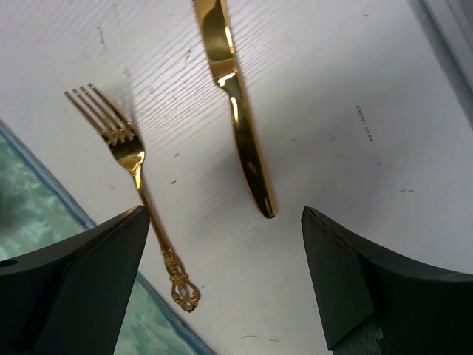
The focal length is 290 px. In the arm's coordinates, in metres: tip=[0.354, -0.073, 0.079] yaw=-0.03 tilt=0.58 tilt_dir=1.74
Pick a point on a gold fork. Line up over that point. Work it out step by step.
Gold fork: pixel (117, 131)
Spot straight below the gripper: (240, 175)
Offset right in the image ~ -0.091 m
Offset up in the image ~ 0.030 m
Image right, in the arm's axes = (cos(yaw), sin(yaw)) = (cos(-0.03), sin(-0.03)) = (1.000, -0.030)
Image up, in the arm's axes = (-sin(yaw), cos(yaw)) = (0.030, 1.000)
Move = offset right * image right + offset up * image up = -0.091 * (1.000, -0.030) + 0.030 * (0.030, 1.000) = (-0.090, 0.033) m
Goal = tip + move = (0.354, -0.073) + (-0.090, 0.033) = (0.264, -0.040) m
Length of the move = sqrt((-0.090)**2 + 0.033**2) = 0.096 m
Lined up to begin with (within 0.02 m)? 0.096 >= 0.02, so no
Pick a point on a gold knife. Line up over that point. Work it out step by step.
Gold knife: pixel (212, 15)
Spot straight below the gripper: (240, 175)
Offset right in the image ~ -0.018 m
Offset up in the image ~ 0.106 m
Image right, in the arm's axes = (cos(yaw), sin(yaw)) = (cos(-0.03), sin(-0.03)) = (1.000, -0.030)
Image up, in the arm's axes = (-sin(yaw), cos(yaw)) = (0.030, 1.000)
Move = offset right * image right + offset up * image up = -0.018 * (1.000, -0.030) + 0.106 * (0.030, 1.000) = (-0.015, 0.107) m
Goal = tip + move = (0.354, -0.073) + (-0.015, 0.107) = (0.339, 0.034) m
Length of the move = sqrt((-0.015)**2 + 0.107**2) = 0.108 m
Lined up to begin with (within 0.02 m)? 0.108 >= 0.02, so no
